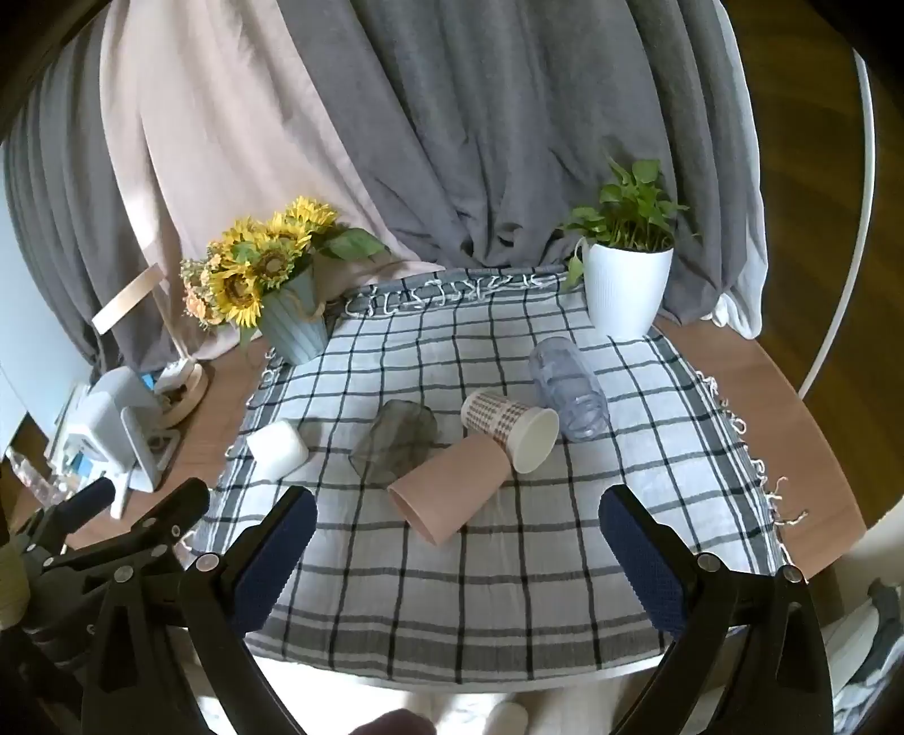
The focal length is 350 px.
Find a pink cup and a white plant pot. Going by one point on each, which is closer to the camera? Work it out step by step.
Pink cup: pixel (440, 493), depth: about 29.6 cm
White plant pot: pixel (622, 281), depth: about 42.6 cm
Depths: 29.6 < 42.6
Answer: pink cup
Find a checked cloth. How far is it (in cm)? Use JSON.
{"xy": [525, 595], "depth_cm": 27.1}
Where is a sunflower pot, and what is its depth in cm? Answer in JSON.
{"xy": [290, 325], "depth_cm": 52.9}
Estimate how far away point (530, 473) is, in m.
0.37
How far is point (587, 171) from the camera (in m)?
0.49
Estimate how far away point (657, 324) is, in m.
0.52
